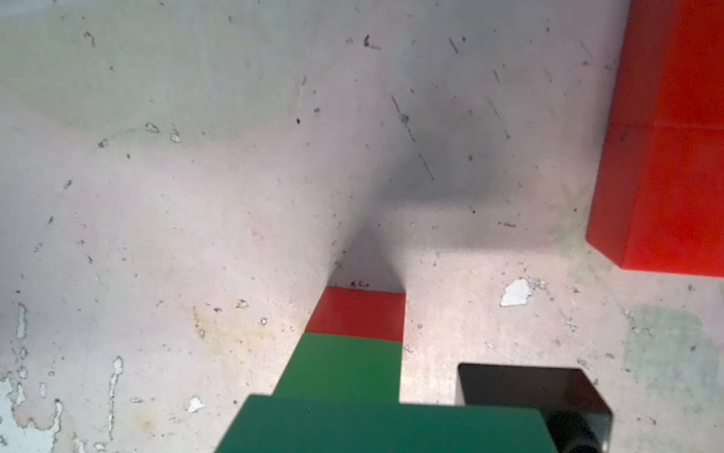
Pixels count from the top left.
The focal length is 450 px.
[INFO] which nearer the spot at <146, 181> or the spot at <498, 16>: the spot at <498, 16>
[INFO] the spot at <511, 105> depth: 15.9cm
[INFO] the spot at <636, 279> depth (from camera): 16.4cm
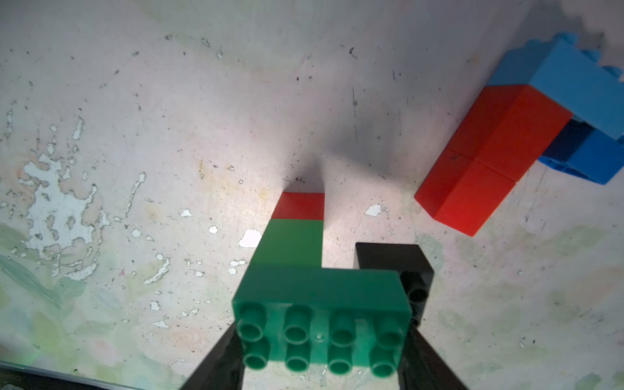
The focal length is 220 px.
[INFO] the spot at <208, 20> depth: 12.8cm
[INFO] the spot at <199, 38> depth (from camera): 13.1cm
